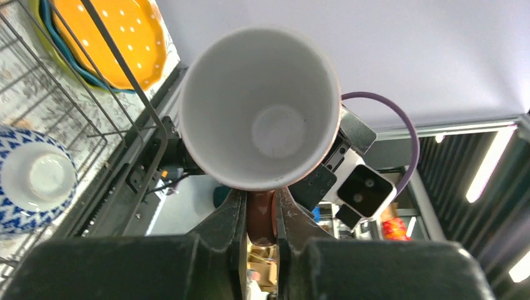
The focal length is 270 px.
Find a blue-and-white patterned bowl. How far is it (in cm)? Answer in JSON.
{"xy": [37, 168], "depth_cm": 25.1}
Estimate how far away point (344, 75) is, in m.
0.751
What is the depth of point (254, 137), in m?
0.144
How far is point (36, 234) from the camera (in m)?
0.319
